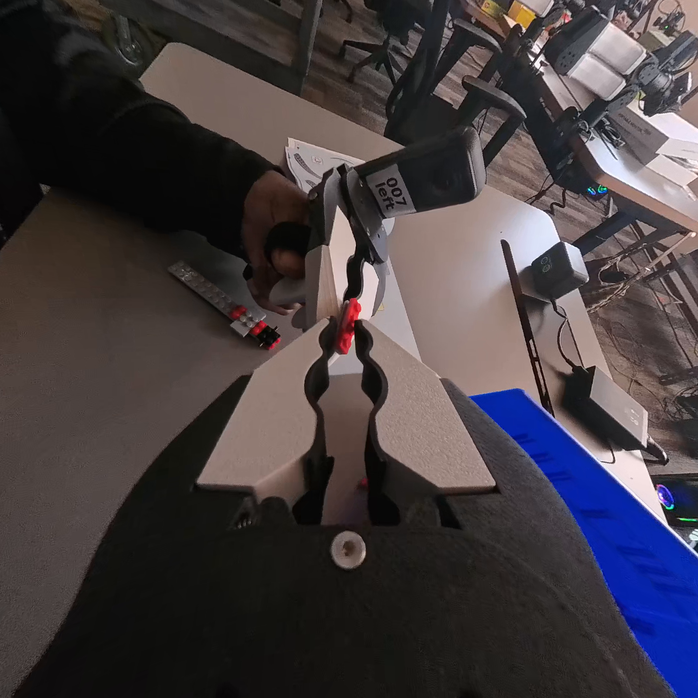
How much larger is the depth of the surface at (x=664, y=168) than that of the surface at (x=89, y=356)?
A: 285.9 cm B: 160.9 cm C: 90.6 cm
C
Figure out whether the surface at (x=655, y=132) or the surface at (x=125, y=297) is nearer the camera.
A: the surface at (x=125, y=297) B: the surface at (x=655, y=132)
A
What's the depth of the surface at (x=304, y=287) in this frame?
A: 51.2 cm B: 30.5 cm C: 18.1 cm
C
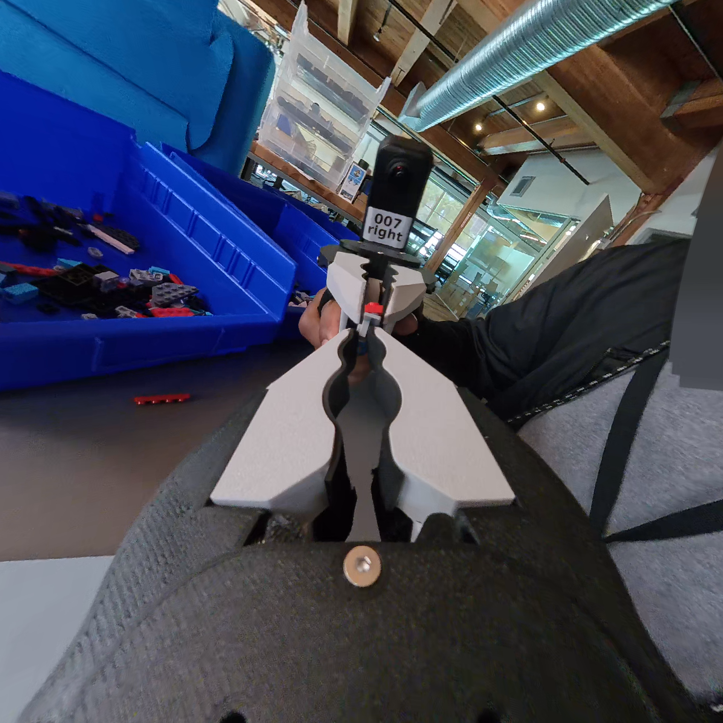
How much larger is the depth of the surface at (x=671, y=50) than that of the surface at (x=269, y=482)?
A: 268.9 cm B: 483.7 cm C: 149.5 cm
A
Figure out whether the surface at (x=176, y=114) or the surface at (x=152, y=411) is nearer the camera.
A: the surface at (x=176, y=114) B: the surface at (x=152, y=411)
B
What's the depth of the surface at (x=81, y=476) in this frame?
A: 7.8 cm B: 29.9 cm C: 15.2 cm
C
